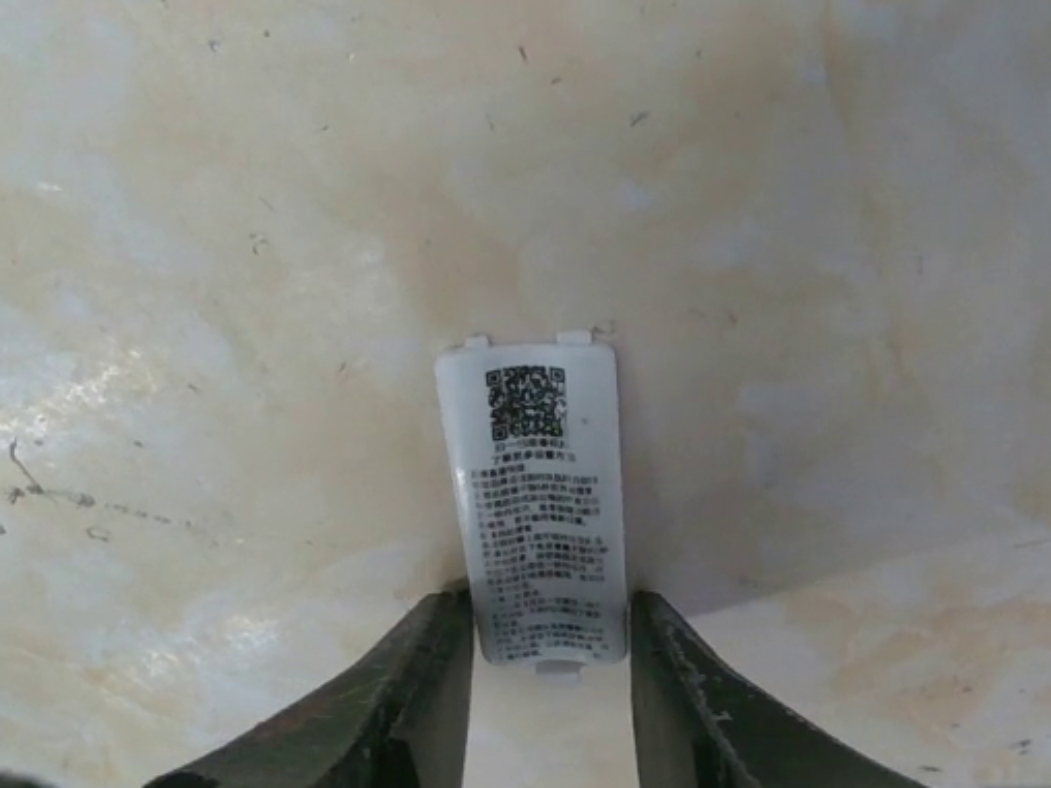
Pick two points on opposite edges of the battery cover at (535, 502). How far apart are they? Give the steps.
True size ≈ 2.4 cm
Endpoints: (457, 506), (621, 499)
Apparent size = √((621 − 457)² + (506 − 499)²) = 164 px
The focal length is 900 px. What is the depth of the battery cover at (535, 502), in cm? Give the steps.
Depth = focal length × true size ÷ apparent size = 900 × 2.4 ÷ 164 = 13.2 cm
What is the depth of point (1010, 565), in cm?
14.1
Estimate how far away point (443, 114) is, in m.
0.100
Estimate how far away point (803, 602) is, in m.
0.148
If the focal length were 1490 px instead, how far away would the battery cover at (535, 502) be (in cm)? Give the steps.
Depth = focal length × true size ÷ apparent size = 1490 × 2.4 ÷ 164 = 21.8 cm
